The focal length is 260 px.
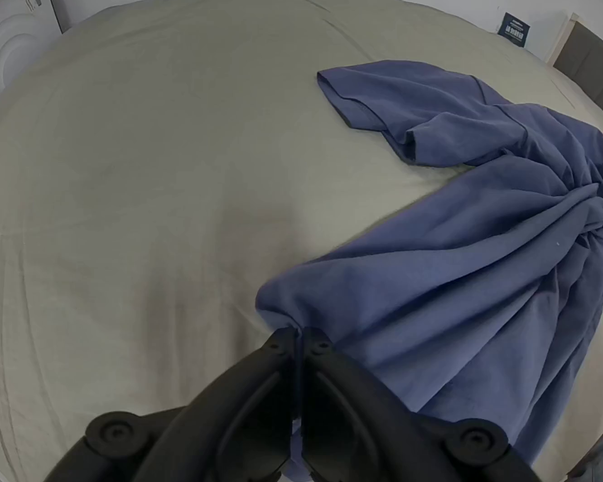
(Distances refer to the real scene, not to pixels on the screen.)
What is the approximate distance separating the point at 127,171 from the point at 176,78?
13.3 cm

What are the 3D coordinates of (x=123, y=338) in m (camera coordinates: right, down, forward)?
(-0.098, 0.056, 0.115)

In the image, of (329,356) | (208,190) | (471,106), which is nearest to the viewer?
(329,356)

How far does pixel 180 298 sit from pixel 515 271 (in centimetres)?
20.7

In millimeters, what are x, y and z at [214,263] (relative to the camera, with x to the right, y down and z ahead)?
(-48, 13, 137)

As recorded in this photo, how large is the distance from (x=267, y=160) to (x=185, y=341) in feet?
0.408

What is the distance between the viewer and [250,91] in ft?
0.672

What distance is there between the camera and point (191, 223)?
146 millimetres

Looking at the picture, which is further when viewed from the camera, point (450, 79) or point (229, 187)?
point (450, 79)

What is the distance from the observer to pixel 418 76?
22.0 cm

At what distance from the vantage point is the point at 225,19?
1.008 ft

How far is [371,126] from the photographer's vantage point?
0.618 feet

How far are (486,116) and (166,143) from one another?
11.98 inches

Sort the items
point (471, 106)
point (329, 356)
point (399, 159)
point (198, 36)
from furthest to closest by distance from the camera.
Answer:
1. point (198, 36)
2. point (471, 106)
3. point (399, 159)
4. point (329, 356)

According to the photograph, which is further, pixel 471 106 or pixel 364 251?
pixel 471 106

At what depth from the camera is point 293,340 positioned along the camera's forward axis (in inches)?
4.05

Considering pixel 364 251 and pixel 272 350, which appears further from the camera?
pixel 364 251

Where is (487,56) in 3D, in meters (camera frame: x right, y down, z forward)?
(0.405, -0.390, 0.358)

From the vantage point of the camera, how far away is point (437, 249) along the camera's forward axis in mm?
146

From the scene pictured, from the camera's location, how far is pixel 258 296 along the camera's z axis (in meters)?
0.126

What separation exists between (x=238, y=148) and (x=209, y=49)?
7.84 inches

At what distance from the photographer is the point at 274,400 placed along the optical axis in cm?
7.7

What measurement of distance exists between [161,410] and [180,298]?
0.063m
